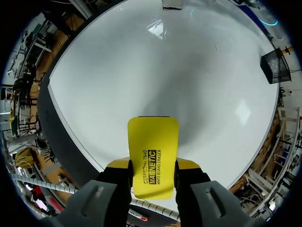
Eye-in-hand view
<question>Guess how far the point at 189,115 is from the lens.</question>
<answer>Somewhere near 14.5 centimeters.</answer>
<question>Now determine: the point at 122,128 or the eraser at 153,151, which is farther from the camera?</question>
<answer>I'd go with the point at 122,128.</answer>
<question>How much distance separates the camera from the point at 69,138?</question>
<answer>Maybe 16.3 centimeters.</answer>
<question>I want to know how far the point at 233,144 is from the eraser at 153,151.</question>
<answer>Approximately 16.6 centimeters.</answer>
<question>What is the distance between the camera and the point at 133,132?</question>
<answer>It's about 8.7 centimeters away.</answer>
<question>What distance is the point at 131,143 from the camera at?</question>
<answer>8.8 centimeters, roughly.</answer>
